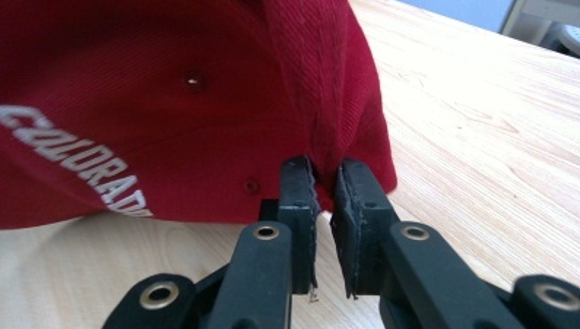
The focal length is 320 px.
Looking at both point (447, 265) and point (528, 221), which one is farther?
point (528, 221)

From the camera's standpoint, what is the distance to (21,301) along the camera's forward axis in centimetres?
18.4

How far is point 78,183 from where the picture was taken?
0.159m

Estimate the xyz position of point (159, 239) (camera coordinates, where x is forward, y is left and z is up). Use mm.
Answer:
(212, 86, -50)

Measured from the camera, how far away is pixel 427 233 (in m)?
0.070

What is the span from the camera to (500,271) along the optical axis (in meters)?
0.190

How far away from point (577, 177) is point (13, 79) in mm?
352

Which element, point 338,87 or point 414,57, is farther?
point 414,57

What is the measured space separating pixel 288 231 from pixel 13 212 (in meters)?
0.178

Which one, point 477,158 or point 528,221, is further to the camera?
point 477,158

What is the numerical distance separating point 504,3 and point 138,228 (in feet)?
4.552

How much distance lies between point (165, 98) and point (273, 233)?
0.309 ft

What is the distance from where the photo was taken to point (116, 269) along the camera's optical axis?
19.7cm

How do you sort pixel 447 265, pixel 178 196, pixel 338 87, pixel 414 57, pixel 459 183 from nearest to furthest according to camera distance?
1. pixel 447 265
2. pixel 338 87
3. pixel 178 196
4. pixel 459 183
5. pixel 414 57

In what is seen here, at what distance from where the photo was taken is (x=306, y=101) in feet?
0.290

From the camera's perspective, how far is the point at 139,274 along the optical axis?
0.195 meters

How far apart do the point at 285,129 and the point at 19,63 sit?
0.107 metres

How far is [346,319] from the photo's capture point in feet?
0.571

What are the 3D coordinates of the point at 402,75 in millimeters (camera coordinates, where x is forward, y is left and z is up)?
(350, -125, 99)

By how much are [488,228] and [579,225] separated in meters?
0.062

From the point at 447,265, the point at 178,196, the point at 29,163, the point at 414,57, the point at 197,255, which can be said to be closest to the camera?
the point at 447,265

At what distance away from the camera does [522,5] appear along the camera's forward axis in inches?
43.34

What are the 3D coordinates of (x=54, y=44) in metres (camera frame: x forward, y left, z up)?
(0.120, 0.089, 0.046)
